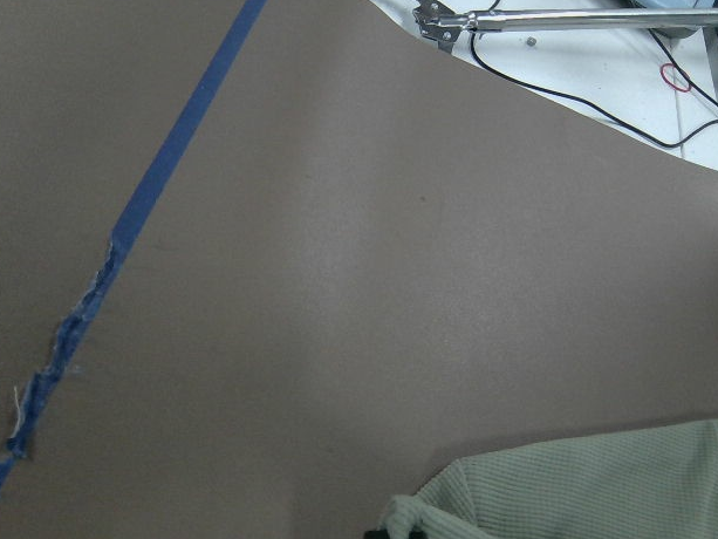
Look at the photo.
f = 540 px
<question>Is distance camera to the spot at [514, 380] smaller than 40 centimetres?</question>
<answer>Yes</answer>
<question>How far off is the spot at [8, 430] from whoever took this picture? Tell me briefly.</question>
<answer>Approximately 18.0 centimetres.</answer>
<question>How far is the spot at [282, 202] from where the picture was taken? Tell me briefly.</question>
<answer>The depth is 25.3 centimetres.</answer>
